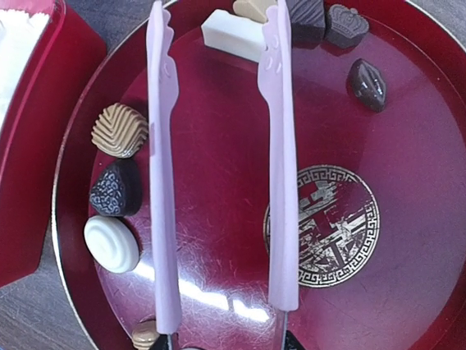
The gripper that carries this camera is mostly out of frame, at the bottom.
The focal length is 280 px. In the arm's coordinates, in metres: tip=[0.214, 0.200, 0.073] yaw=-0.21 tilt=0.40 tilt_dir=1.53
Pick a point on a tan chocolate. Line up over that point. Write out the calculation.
Tan chocolate: pixel (120, 133)
Spot straight below the gripper: (233, 288)
Gap right in the image: about -0.055 m
Gap up in the image: about 0.087 m
Image right, in the arm's axes = (cos(yaw), sin(yaw)) = (cos(-0.21), sin(-0.21)) = (0.978, -0.208)
Image up, in the arm's axes = (-sin(yaw), cos(yaw)) = (0.208, 0.978)
Move = gap right * image right + gap up * image up = -0.055 * (0.978, -0.208) + 0.087 * (0.208, 0.978) = (-0.036, 0.097) m
New position = tip + move = (0.214, 0.200) + (-0.036, 0.097) = (0.178, 0.297) m
Distance to move = sqrt((-0.036)^2 + 0.097^2) = 0.103 m
Lined up before the move (within 0.02 m)? 0.103 >= 0.02, so no
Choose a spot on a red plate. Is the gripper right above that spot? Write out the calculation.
Red plate: pixel (387, 181)
Spot straight below the gripper: (233, 288)
Gap right in the image: about 0.094 m
Gap up in the image: about 0.060 m
Image right, in the arm's axes = (cos(yaw), sin(yaw)) = (cos(-0.21), sin(-0.21)) = (0.978, -0.208)
Image up, in the arm's axes = (-sin(yaw), cos(yaw)) = (0.208, 0.978)
Move = gap right * image right + gap up * image up = 0.094 * (0.978, -0.208) + 0.060 * (0.208, 0.978) = (0.104, 0.039) m
New position = tip + move = (0.214, 0.200) + (0.104, 0.039) = (0.318, 0.239) m
Distance to move = sqrt(0.104^2 + 0.039^2) = 0.111 m
Lined up (within 0.02 m)? 0.111 >= 0.02, so no
